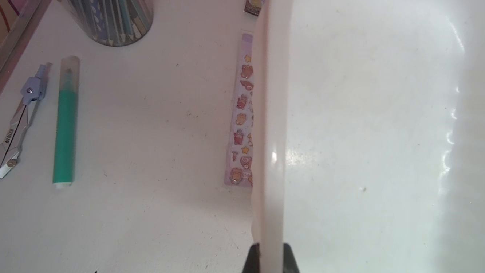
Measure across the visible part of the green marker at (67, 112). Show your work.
Real span ≈ 14.0 cm
Opposite edges: (63, 184), (71, 56)
Span in the image = √((71 − 63)² + (184 − 56)²) = 128 px
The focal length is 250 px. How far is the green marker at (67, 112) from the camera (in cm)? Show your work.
Depth = focal length × real span ÷ span in the image = 250 × 14.0 ÷ 128 = 27.3 cm
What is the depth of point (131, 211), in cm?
26.5
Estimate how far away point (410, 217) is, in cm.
16.5
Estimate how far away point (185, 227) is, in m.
0.272
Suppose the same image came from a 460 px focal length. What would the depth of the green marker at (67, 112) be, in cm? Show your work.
Depth = focal length × real span ÷ span in the image = 460 × 14.0 ÷ 128 = 50.3 cm
